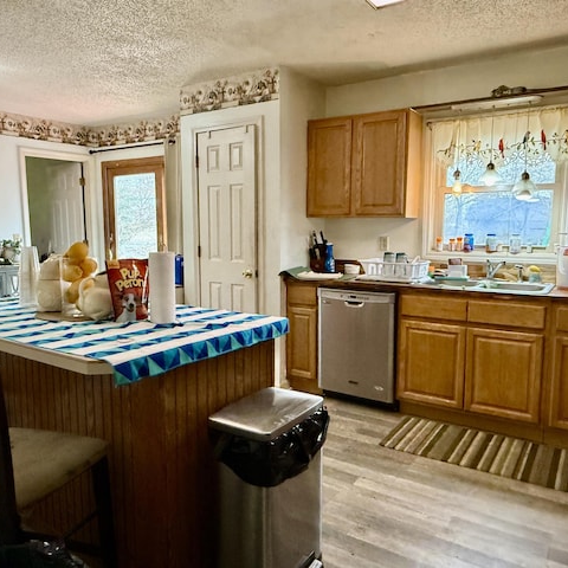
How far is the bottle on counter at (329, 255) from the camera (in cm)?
405.5
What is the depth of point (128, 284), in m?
1.804
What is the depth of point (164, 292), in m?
1.757
